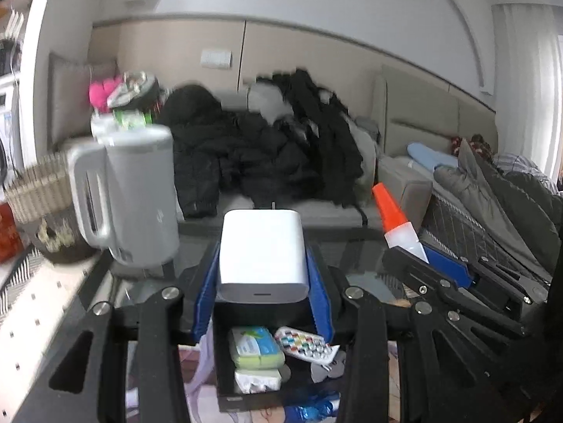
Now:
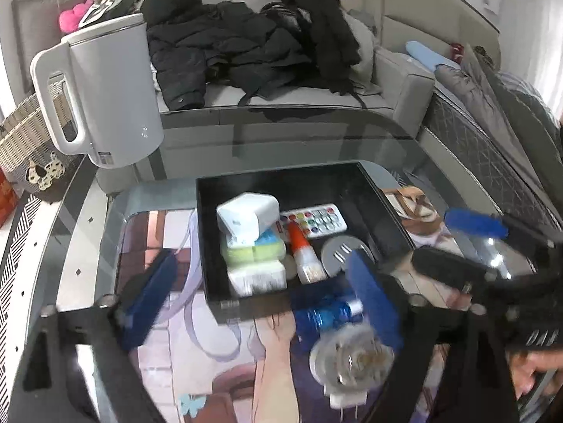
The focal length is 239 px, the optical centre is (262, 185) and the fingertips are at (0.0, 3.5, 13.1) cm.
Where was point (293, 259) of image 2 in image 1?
[289, 367]
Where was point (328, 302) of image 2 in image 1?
[314, 400]
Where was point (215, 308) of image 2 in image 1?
[221, 398]
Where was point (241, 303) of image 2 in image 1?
[243, 398]
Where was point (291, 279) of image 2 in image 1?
[285, 382]
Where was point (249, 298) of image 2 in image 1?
[248, 395]
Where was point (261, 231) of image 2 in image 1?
[267, 344]
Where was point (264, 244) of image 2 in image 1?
[268, 355]
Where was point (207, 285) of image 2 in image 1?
[218, 381]
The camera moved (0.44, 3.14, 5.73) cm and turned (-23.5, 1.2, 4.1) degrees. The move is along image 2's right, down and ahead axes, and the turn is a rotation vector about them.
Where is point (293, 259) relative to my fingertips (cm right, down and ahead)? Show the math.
Same point in image 1: (289, 367)
Lens distortion: too large to triangulate
Depth by eye ≈ 22.5 cm
Right of the camera ≈ 3.0 cm
Down from the camera ≈ 7.3 cm
Offset = (right, down, depth) - fingertips = (3.0, 7.3, 22.5) - (0.0, 3.5, 13.1) = (3.0, 3.8, 9.4) cm
Between the fingers? no
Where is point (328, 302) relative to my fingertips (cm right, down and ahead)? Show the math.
Same point in image 1: (314, 400)
Lens distortion: too large to triangulate
Depth by eye ≈ 19.8 cm
Right of the camera ≈ 6.1 cm
Down from the camera ≈ 10.9 cm
Offset = (right, down, depth) - fingertips = (6.1, 10.9, 19.8) - (0.0, 3.5, 13.1) = (6.1, 7.4, 6.7) cm
Between the fingers? no
